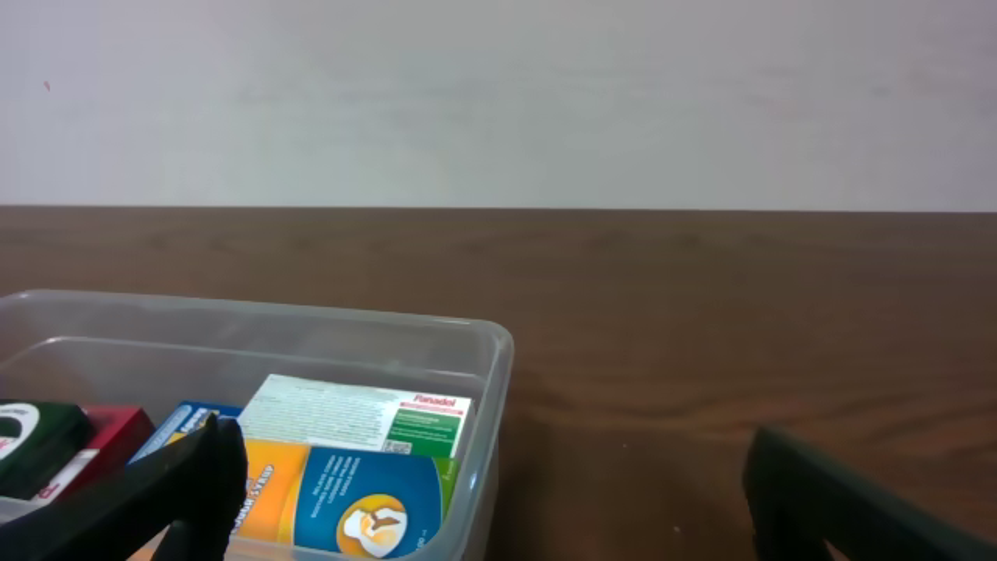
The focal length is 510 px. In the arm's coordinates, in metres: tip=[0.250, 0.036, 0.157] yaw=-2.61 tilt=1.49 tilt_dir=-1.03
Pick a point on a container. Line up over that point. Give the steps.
Container: at (98, 349)
Where the gripper would land: below the picture
Gap right in the picture ~ -0.265 m
Gap up in the picture ~ 0.191 m
Picture right, in the arm's axes = (cos(yaw), sin(yaw)) = (cos(-2.61), sin(-2.61)) = (-0.862, -0.507)
Picture up, in the arm's axes = (-sin(yaw), cos(yaw)) = (0.507, -0.862)
Move = gap right * picture right + gap up * picture up = -0.265 * (-0.862, -0.507) + 0.191 * (0.507, -0.862) = (0.325, -0.030) m
New position = tip + move = (0.250, 0.036) + (0.325, -0.030) = (0.575, 0.006) m
Distance to move = sqrt(0.325**2 + (-0.030)**2) = 0.326 m
Lined up before the move (within 0.02 m)? 0.326 >= 0.02, so no
